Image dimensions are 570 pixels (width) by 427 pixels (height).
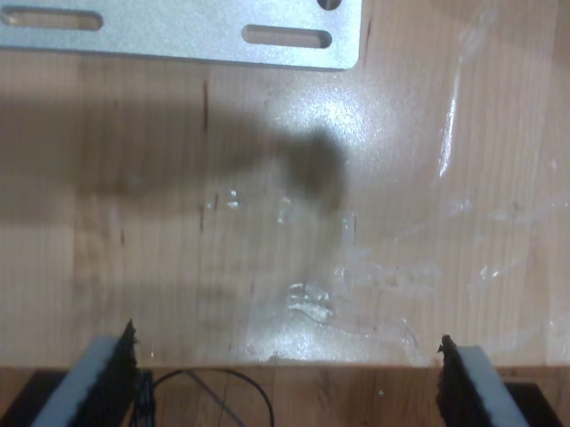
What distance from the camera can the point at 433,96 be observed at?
203 millimetres

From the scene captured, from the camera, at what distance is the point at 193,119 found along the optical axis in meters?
0.189

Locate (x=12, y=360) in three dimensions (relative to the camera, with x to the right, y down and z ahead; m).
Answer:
(-0.097, 0.052, 0.190)

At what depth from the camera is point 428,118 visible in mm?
204

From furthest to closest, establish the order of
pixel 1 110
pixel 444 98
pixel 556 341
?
pixel 556 341, pixel 444 98, pixel 1 110

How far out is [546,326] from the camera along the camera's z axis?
8.99 inches

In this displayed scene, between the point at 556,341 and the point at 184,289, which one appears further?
the point at 556,341

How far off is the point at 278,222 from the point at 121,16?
3.43 inches

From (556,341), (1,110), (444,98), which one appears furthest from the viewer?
(556,341)

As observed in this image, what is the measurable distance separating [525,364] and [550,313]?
0.024 m

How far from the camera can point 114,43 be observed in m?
0.177

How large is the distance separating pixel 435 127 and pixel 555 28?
61 millimetres

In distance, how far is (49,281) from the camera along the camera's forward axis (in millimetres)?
189

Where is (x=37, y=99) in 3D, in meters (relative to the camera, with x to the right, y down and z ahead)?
(-0.083, -0.037, 0.180)

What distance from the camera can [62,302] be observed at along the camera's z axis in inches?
7.52

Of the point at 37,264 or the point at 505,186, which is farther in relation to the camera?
the point at 505,186

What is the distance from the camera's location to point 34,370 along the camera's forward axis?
0.192 meters

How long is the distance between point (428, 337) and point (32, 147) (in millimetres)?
163

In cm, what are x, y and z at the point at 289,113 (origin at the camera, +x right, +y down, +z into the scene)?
(-0.1, -3.5, 19.5)

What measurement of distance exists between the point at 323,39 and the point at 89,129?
0.086m

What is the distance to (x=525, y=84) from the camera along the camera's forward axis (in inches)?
8.27

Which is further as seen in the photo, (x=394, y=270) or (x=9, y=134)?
(x=394, y=270)

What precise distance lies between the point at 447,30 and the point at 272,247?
103 millimetres
